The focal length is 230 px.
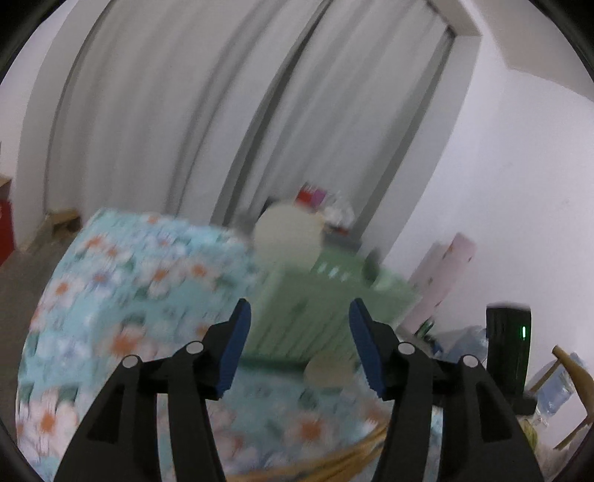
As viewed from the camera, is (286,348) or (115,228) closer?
(286,348)

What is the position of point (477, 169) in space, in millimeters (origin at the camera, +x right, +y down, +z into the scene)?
(1376, -614, 1258)

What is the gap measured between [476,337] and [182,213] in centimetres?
186.0

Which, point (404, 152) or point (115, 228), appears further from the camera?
point (404, 152)

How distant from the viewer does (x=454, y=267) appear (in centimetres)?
128.4

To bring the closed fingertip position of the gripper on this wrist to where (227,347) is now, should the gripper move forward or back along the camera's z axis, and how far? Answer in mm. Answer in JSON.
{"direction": "back", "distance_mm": 52}

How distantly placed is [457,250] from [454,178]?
49.2 cm

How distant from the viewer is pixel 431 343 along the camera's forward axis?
1.403 meters

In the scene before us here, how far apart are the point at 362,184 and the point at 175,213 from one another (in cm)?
120.7

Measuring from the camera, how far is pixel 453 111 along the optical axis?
0.991m

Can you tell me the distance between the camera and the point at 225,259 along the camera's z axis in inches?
14.29

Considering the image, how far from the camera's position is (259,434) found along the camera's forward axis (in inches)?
5.89

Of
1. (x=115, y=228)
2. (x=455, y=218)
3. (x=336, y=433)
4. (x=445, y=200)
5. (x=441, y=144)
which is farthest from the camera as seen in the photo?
(x=455, y=218)

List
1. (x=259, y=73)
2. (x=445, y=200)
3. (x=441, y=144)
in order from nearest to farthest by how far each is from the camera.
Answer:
1. (x=259, y=73)
2. (x=441, y=144)
3. (x=445, y=200)

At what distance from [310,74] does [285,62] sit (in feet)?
0.446

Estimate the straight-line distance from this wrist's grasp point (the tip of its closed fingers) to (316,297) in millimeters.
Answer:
68

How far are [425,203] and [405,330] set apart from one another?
91.3cm

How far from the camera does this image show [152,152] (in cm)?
84.3

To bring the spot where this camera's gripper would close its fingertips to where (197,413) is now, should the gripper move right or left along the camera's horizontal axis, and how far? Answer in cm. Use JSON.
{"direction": "left", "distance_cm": 2.7}

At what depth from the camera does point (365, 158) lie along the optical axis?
139.5cm

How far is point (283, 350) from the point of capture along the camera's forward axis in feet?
0.756

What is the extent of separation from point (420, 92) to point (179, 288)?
1.824 meters

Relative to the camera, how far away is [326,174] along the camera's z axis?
137.0 cm

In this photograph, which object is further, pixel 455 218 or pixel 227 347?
pixel 455 218

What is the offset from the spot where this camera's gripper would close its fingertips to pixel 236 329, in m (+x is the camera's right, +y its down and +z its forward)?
(-0.026, 0.000, -0.038)

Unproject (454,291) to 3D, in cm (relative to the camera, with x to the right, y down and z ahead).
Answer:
(115.7, 30.9, 137.2)

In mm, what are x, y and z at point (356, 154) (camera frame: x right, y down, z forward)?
(389, -616, 1358)
